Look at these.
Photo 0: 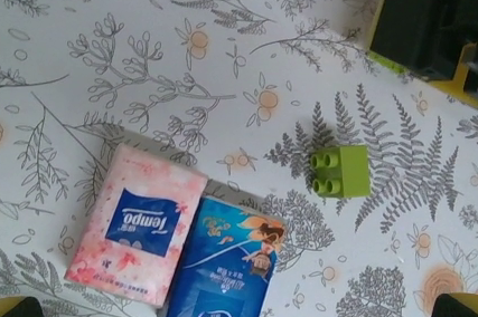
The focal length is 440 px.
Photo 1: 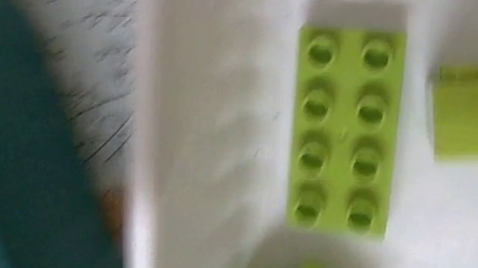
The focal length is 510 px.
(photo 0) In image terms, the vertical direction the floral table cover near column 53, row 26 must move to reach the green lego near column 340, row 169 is down.
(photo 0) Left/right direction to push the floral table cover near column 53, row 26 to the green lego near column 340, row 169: right.
